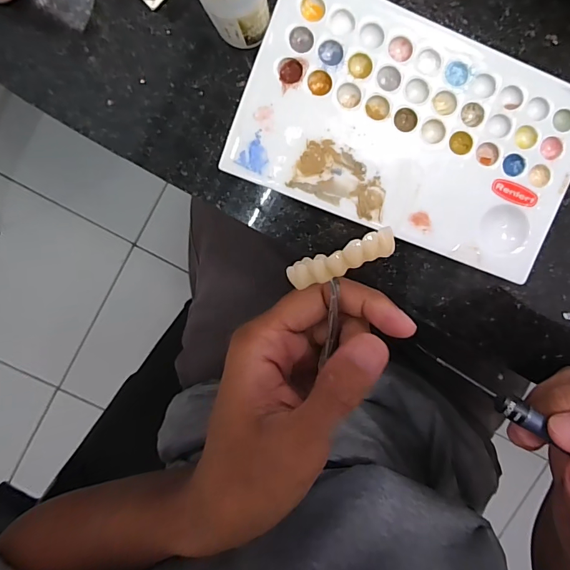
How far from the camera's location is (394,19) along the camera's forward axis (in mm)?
160

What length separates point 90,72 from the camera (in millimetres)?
185

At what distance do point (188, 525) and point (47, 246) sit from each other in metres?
1.109

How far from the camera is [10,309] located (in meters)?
1.193

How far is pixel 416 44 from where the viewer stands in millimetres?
163

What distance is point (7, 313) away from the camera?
119.5 centimetres

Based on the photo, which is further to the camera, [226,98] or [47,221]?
[47,221]

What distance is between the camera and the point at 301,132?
0.174 m

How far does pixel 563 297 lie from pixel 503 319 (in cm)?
3.4

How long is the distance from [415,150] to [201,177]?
0.328 feet

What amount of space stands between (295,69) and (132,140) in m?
0.081

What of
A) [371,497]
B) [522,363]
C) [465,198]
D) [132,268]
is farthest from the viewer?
[132,268]

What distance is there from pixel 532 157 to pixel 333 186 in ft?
0.309

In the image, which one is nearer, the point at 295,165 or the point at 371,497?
the point at 295,165

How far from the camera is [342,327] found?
18.8 cm

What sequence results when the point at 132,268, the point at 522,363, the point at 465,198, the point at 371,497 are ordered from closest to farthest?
1. the point at 465,198
2. the point at 522,363
3. the point at 371,497
4. the point at 132,268

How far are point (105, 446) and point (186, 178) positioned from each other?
556 millimetres

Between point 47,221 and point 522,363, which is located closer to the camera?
point 522,363

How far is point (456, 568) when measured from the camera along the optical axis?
0.299 metres

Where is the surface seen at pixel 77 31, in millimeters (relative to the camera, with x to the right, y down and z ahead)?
(-89, -111, 181)

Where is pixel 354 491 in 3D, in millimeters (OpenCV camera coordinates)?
(50, 141, 293)

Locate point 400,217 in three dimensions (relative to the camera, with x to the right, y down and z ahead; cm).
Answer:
(5.4, -3.2, 18.1)

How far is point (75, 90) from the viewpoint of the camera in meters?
0.187
